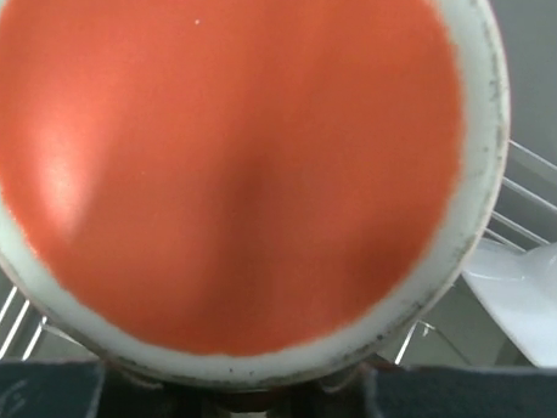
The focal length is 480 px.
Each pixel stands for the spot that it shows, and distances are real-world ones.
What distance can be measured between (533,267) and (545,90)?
18.2 centimetres

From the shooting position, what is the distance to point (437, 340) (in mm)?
320

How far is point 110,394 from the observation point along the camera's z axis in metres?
0.033

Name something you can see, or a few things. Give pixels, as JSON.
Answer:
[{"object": "orange mug", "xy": [221, 128]}]

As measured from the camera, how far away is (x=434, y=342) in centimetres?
32.0

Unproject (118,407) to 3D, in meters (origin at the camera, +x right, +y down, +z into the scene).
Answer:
(-0.011, 0.014, 0.032)

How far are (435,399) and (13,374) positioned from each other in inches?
1.16

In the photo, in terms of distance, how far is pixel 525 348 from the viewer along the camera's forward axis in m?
0.165

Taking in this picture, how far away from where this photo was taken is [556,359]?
0.531ft

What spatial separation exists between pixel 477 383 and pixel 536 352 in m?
0.154

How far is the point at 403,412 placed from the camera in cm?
3.2

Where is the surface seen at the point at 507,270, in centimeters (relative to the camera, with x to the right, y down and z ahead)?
(10.1, 2.7, 21.2)

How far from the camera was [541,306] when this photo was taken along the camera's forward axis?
0.604 feet

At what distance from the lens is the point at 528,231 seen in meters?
0.334
